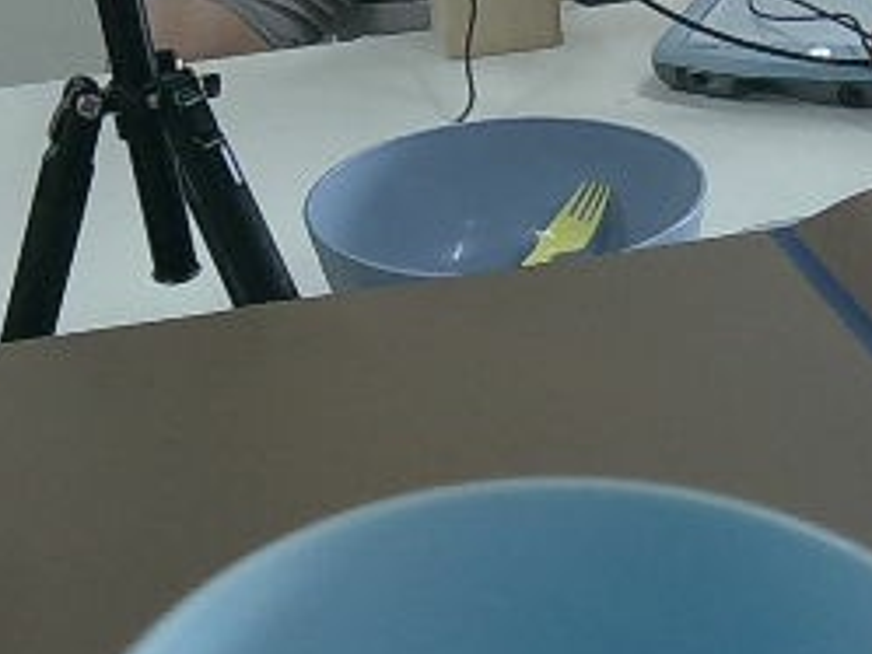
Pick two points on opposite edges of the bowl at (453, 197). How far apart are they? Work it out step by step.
Real span ≈ 19.7 cm
Opposite edges: (306, 221), (698, 165)
Span in pixels = √((698 - 306)² + (221 - 165)²) = 396 px
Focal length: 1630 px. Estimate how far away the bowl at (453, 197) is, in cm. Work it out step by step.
Depth = focal length × real span / span in pixels = 1630 × 19.7 / 396 = 81.1 cm
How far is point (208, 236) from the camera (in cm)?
72.1
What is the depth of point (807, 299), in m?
0.650
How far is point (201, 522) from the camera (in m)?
0.548
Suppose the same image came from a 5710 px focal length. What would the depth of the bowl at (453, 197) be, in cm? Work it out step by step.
Depth = focal length × real span / span in pixels = 5710 × 19.7 / 396 = 284.1 cm
